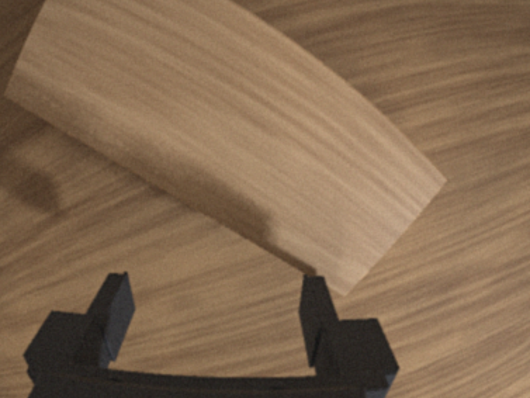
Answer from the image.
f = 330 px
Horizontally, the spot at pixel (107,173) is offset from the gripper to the left.
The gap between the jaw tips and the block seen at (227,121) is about 5.9 cm.
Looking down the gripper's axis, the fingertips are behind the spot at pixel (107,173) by 3.4 cm.
